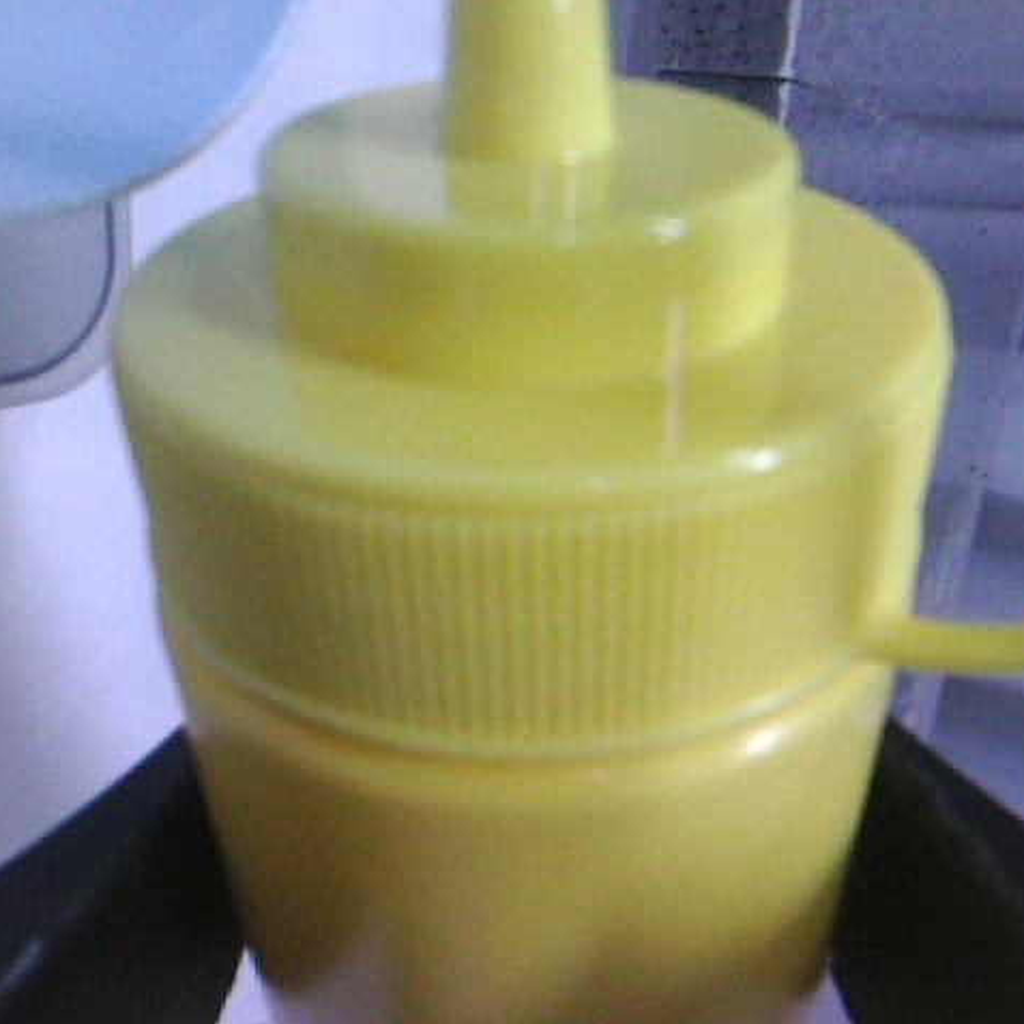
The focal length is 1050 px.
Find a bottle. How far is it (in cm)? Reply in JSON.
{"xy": [533, 415], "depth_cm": 6.4}
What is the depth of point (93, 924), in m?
0.078
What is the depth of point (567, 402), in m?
0.065
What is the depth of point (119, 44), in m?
0.098
